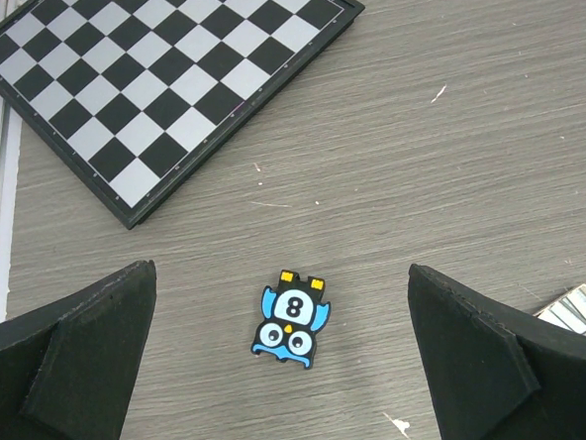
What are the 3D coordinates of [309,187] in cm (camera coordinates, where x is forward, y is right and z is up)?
(38.6, 1.5, 2.9)

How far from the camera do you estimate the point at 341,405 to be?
1.054ft

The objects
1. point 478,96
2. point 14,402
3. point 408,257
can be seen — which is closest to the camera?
point 14,402

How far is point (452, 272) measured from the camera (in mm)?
347

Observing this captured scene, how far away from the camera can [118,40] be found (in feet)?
1.451

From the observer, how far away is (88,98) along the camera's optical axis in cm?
41.9

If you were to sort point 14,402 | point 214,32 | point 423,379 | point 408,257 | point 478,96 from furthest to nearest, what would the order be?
1. point 214,32
2. point 478,96
3. point 408,257
4. point 423,379
5. point 14,402

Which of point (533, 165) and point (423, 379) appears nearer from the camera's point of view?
point (423, 379)

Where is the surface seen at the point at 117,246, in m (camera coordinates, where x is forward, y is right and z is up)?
(0.384, -0.159, -0.024)

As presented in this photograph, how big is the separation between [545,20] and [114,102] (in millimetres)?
433

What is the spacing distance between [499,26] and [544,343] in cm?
44.0

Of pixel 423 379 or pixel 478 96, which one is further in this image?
pixel 478 96

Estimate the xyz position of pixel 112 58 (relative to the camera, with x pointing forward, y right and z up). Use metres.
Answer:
(0.434, -0.185, 0.165)

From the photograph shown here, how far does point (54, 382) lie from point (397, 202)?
1.061 ft

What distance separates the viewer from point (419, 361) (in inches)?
12.86

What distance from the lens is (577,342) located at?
7.9cm

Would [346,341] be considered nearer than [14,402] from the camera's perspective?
No

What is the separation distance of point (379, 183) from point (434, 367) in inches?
10.68

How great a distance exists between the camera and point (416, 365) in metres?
0.326

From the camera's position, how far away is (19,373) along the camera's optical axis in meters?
0.073

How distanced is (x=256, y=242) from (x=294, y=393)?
0.127 metres

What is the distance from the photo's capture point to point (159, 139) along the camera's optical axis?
0.394 meters

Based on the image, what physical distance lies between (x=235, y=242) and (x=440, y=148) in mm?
203
